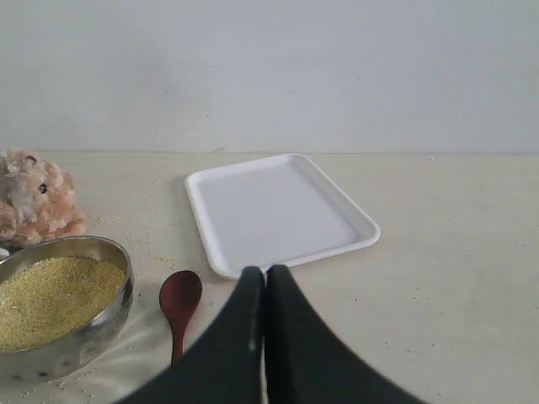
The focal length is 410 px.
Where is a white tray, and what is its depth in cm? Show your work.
Location: (268, 210)
Edge pixels: (198, 228), (348, 197)
Apparent size = sqrt((348 - 198)**2 + (228 - 197)**2) = 153 px
Physical size ~ 19.7 cm
Depth = focal length * physical size / apparent size = 410 * 19.7 / 153 = 52.8 cm
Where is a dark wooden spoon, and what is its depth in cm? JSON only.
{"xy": [180, 294], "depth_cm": 40.4}
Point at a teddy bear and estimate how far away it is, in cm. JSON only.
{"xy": [40, 212], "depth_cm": 43.5}
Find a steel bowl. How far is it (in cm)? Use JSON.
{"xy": [51, 361], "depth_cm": 29.9}
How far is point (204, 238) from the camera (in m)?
0.48
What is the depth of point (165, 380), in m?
0.07
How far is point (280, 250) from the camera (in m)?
0.47
